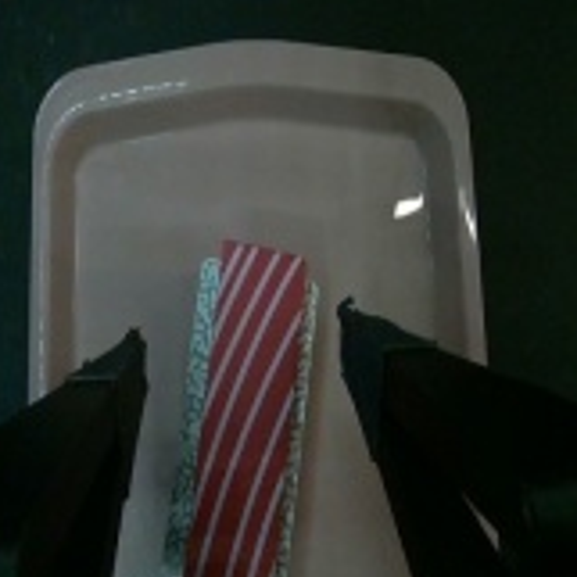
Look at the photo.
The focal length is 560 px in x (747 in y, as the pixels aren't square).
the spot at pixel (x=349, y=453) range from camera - 18.0 cm
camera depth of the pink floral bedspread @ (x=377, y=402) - Not in the image
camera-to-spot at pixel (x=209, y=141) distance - 17.8 cm
